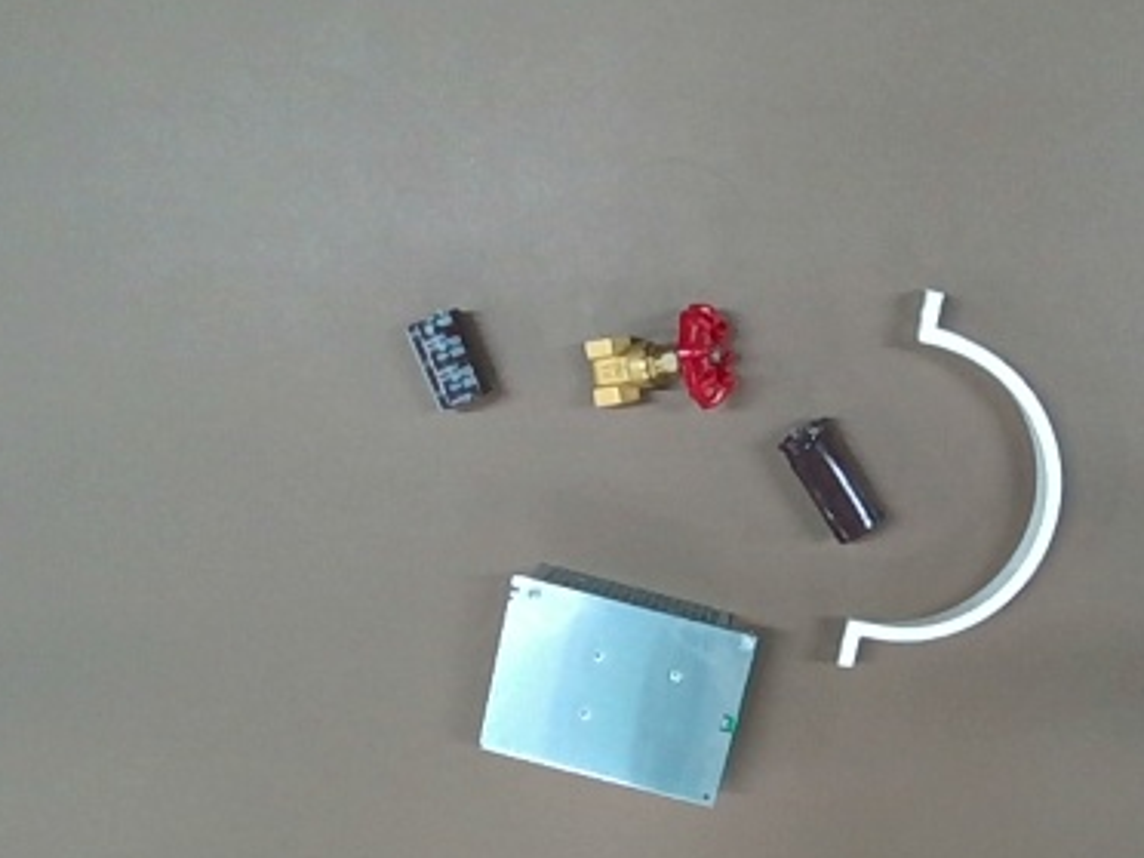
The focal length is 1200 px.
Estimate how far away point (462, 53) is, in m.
0.60
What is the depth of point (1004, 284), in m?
0.60
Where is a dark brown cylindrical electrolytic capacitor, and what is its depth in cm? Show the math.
Location: (816, 450)
Edges: (801, 425), (864, 534)
Apparent size = √((864 − 801)² + (534 − 425)²) = 126 px
Physical size ≈ 6.5 cm
Depth = focal length × physical size ÷ apparent size = 1200 × 6.5 ÷ 126 = 61.9 cm
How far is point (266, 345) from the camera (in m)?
0.64
